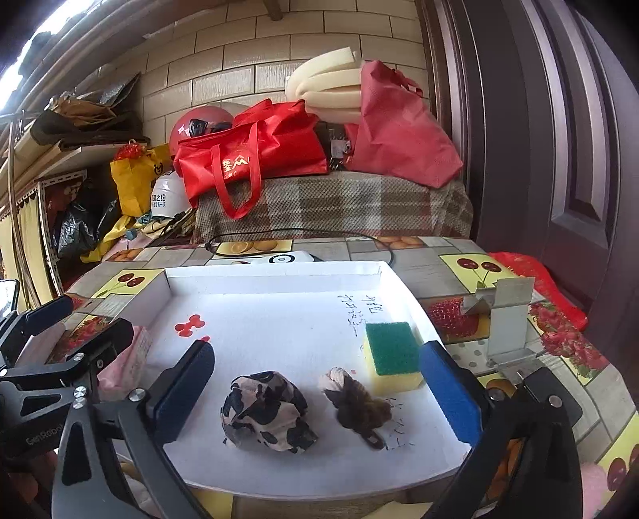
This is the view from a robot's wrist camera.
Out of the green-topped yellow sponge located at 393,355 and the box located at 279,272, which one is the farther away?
The box.
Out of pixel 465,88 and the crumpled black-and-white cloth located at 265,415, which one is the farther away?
Pixel 465,88.
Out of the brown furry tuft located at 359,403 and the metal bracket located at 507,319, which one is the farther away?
The metal bracket.
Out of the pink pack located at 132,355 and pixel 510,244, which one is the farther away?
Pixel 510,244.
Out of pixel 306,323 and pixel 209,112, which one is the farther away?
Pixel 209,112.
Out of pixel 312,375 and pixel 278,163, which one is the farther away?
Pixel 278,163.
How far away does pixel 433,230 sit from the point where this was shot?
0.539m.
